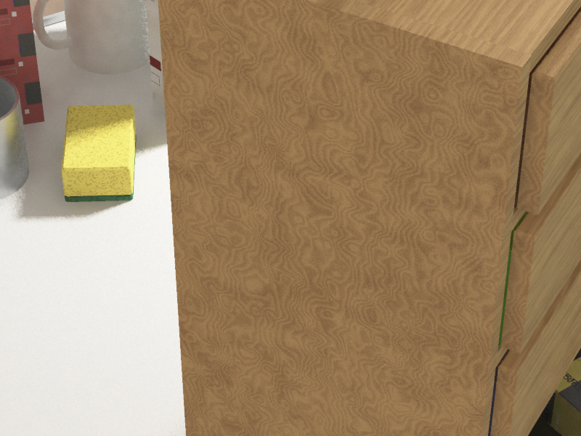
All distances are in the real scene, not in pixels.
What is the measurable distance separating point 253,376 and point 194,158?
165mm

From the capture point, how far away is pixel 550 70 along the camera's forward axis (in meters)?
0.815

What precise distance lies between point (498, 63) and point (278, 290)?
0.791ft

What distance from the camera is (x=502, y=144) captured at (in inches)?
32.60

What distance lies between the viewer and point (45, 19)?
1.739 m

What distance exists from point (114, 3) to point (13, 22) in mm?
124

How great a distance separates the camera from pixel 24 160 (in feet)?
5.056

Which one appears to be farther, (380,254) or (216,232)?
(216,232)

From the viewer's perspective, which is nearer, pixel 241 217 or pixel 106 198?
pixel 241 217

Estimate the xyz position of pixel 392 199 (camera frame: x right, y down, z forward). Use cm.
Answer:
(5.5, -1.0, 88.9)

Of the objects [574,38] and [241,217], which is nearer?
[574,38]

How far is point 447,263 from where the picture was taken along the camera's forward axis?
0.897m

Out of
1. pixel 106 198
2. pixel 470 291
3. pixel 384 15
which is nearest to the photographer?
pixel 384 15

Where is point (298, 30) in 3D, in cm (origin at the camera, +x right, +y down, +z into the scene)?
(0.4, -9.6, 85.2)

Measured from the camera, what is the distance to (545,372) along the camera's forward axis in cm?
100.9

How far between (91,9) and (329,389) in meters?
0.726

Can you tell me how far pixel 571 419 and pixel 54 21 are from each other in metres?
0.824

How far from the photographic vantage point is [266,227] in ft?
3.129

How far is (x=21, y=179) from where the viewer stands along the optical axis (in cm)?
154.3

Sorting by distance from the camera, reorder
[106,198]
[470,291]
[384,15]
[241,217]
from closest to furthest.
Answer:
[384,15]
[470,291]
[241,217]
[106,198]

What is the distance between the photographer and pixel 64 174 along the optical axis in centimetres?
150.8

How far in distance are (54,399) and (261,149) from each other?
0.498 metres

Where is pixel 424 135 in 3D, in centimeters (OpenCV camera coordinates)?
(6.9, -4.2, 85.1)
